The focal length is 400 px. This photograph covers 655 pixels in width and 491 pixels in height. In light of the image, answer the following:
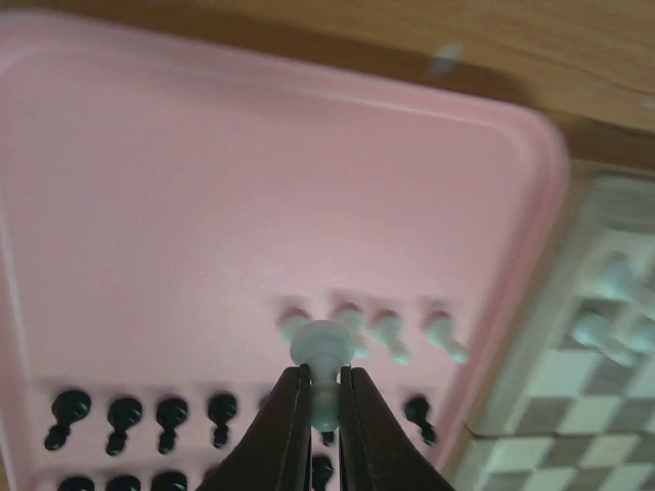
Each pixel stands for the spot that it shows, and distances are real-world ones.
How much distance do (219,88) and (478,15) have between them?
0.098 metres

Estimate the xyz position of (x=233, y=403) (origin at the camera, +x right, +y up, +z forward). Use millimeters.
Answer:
(-44, -77, 197)

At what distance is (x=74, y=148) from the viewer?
13.9cm

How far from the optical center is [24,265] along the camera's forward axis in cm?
15.3

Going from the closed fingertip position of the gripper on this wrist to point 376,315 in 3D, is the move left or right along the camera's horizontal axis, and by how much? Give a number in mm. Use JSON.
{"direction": "right", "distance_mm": 24}

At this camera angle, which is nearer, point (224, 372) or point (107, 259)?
point (107, 259)

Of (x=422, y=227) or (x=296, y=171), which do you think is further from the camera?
(x=422, y=227)

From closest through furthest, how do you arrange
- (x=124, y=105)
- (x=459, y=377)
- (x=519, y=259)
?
(x=124, y=105) → (x=519, y=259) → (x=459, y=377)

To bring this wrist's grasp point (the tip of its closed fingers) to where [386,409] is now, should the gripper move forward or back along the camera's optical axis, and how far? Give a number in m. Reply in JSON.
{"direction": "back", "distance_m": 0.025}

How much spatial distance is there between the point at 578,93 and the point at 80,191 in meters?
0.201

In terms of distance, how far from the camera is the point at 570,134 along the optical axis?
0.564 feet

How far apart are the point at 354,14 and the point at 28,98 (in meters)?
0.113

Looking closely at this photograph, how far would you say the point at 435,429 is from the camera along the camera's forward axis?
0.756 feet

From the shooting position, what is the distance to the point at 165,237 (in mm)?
158

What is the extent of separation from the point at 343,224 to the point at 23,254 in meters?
0.125

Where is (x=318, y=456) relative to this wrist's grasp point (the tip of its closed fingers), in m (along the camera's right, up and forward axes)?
(-0.004, -0.086, 0.133)

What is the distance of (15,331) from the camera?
0.530 feet

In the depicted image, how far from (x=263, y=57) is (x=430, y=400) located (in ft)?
0.630

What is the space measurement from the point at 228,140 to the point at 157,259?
0.057 meters

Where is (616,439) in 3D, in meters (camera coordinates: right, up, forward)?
(0.174, -0.114, 0.235)

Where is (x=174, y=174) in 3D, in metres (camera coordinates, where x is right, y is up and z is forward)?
(-0.056, 0.027, 0.148)

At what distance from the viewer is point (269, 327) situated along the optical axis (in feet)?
0.608

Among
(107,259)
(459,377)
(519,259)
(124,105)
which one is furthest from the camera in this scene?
(459,377)

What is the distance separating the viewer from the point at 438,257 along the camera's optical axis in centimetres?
18.4

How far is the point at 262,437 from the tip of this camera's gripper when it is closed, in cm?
3.6

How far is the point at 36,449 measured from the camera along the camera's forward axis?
189mm
